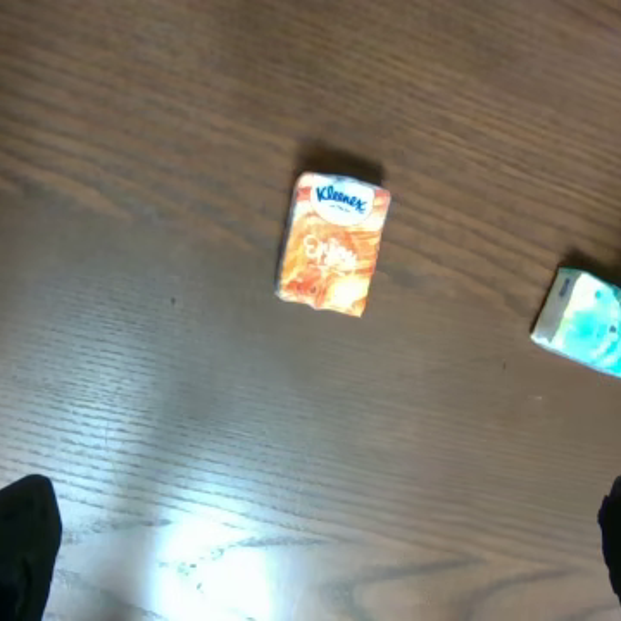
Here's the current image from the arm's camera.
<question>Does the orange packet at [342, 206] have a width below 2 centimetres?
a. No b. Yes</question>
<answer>a</answer>
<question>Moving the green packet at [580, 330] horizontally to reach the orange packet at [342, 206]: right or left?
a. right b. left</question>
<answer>b</answer>
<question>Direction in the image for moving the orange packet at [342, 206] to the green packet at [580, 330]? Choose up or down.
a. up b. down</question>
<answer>b</answer>
